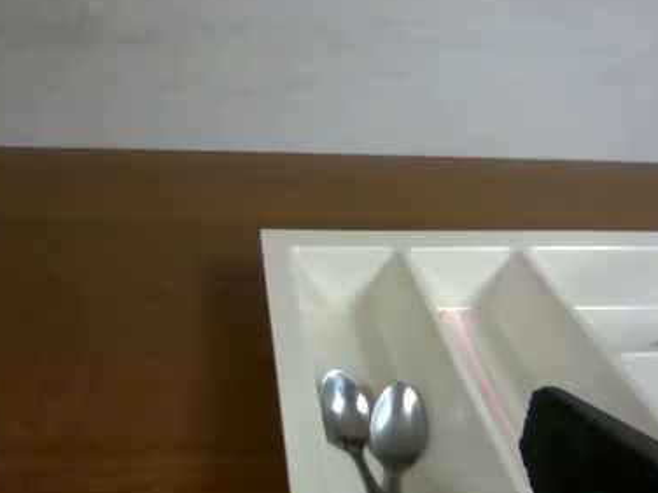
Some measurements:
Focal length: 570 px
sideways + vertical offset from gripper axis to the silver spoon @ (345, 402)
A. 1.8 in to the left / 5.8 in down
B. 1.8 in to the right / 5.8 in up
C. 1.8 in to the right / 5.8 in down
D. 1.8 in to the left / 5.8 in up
C

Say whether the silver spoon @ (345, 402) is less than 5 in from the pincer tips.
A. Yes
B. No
B

